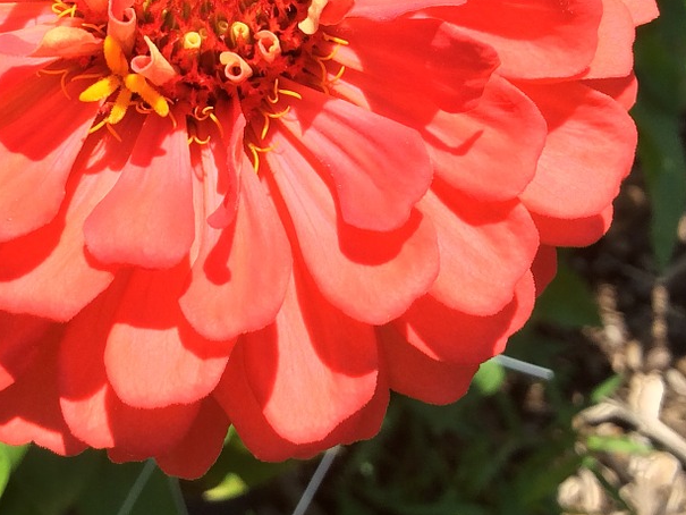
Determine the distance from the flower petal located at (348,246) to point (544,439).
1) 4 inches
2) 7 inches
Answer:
2)
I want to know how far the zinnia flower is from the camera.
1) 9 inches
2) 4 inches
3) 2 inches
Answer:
1)
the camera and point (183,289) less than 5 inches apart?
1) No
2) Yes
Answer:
1)
